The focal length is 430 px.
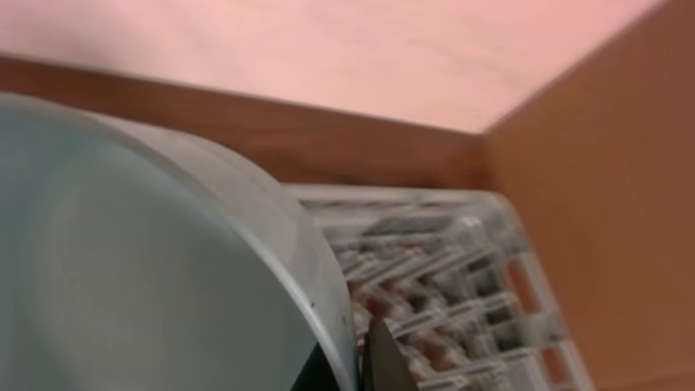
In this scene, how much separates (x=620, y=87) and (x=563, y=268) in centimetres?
25.7

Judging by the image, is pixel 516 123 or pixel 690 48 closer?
pixel 690 48

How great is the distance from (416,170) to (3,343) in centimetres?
51.7

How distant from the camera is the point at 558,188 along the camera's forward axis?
0.624 metres

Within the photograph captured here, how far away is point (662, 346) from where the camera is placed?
51.5 cm

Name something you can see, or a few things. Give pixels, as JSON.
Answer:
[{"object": "light-blue bowl", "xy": [103, 268]}]

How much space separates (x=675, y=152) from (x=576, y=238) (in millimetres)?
160

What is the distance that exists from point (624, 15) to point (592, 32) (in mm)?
40

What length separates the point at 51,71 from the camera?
0.364 m

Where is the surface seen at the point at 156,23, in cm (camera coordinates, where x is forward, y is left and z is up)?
(35.6, 15.7, 14.1)

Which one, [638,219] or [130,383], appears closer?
[130,383]

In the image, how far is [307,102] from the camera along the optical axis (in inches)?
20.46

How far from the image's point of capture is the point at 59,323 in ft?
0.420

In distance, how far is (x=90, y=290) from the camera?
0.129 meters

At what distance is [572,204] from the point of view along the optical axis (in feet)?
1.991

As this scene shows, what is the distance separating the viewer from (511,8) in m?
0.477

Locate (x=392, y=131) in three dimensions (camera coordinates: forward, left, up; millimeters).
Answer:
(601, -63, 89)
